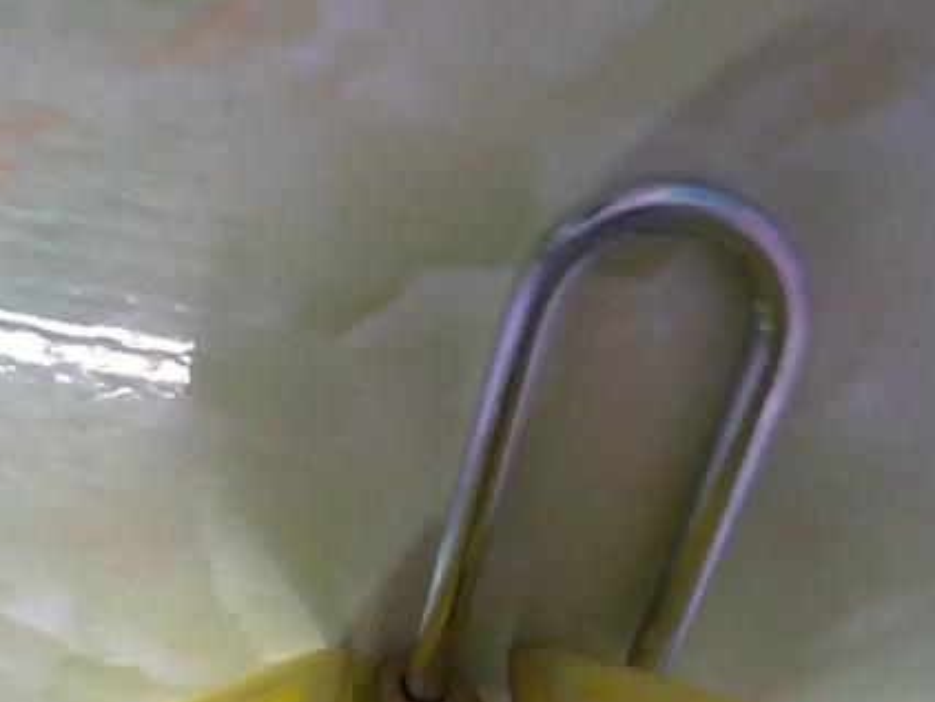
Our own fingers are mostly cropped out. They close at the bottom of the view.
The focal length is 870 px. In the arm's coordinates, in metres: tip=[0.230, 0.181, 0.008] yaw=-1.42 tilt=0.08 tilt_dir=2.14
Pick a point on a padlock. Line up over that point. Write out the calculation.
Padlock: pixel (477, 503)
Going straight down, the gripper lands at: (445, 686)
Gap right in the picture ≈ 0.003 m
Gap up in the picture ≈ 0.025 m
Picture right, in the arm's axes = (cos(yaw), sin(yaw)) = (cos(-1.42), sin(-1.42)) = (0.150, -0.989)
Picture up, in the arm's axes = (-sin(yaw), cos(yaw)) = (0.989, 0.150)
Move = gap right × picture right + gap up × picture up = 0.003 × (0.150, -0.989) + 0.025 × (0.989, 0.150) = (0.025, 0.001) m
Goal = tip + move = (0.230, 0.181) + (0.025, 0.001) = (0.255, 0.182) m
Distance to move = √(0.025² + 0.001²) = 0.025 m
Lined up to begin with (within 0.02 m)? 0.025 ≥ 0.02, so no
